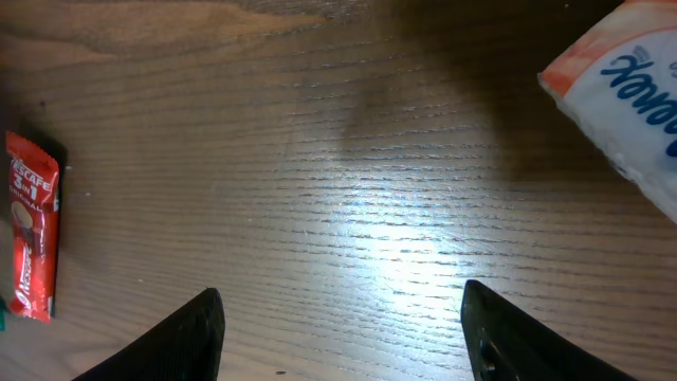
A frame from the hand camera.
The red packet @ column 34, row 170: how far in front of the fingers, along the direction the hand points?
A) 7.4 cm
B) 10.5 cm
B
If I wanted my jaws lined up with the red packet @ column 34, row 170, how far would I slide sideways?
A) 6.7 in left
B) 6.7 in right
A
